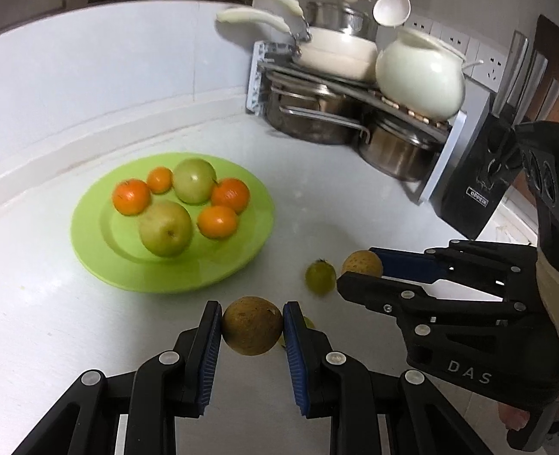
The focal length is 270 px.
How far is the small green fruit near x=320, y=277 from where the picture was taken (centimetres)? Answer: 22.4 centimetres
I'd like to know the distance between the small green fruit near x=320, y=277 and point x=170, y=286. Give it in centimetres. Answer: 12.6 centimetres
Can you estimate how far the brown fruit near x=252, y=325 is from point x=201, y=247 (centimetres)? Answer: 15.4 centimetres
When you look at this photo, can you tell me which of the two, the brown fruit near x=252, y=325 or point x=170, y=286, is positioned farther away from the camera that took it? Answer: Point x=170, y=286
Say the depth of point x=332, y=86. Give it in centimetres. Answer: 39.2 centimetres
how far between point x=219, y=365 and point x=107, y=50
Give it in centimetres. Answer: 43.0 centimetres
